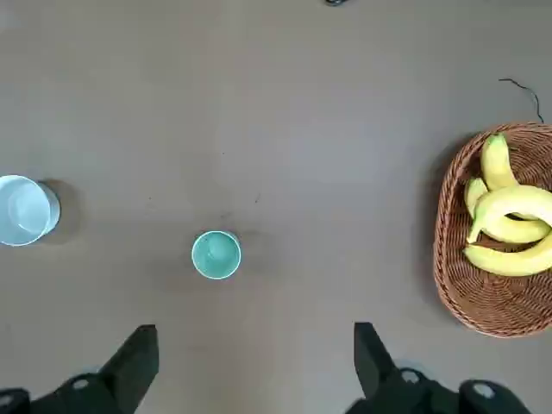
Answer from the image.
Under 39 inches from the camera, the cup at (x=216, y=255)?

yes

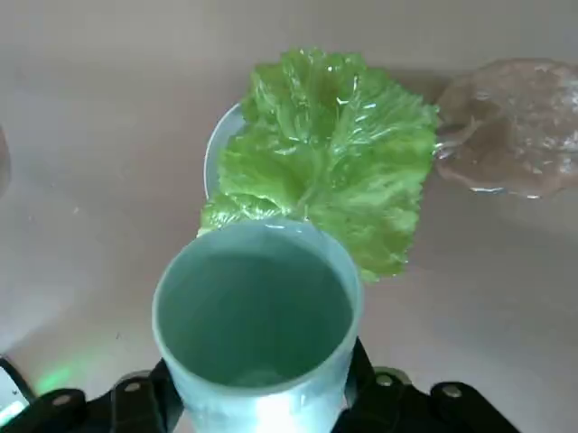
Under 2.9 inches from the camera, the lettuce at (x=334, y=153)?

no

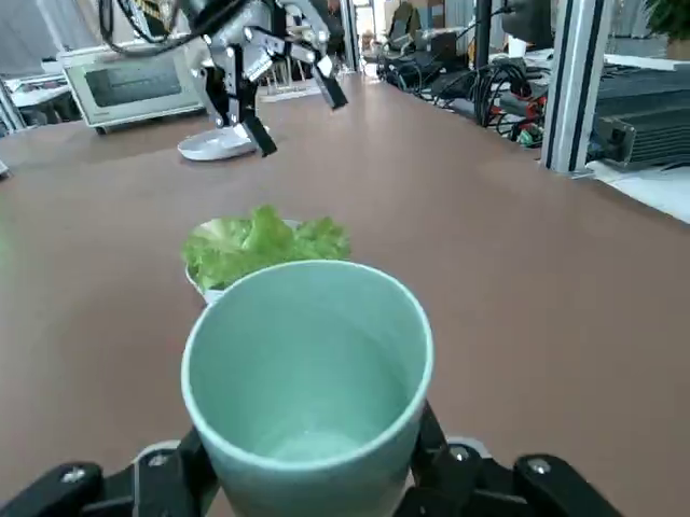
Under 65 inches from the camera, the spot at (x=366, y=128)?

yes

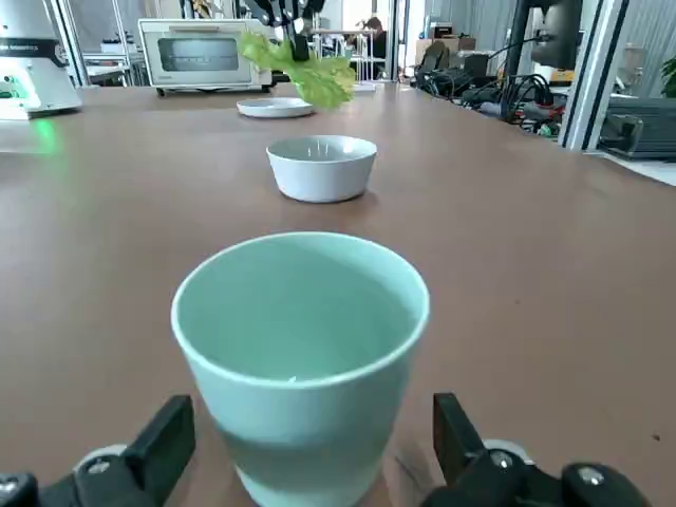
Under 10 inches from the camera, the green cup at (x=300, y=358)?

yes

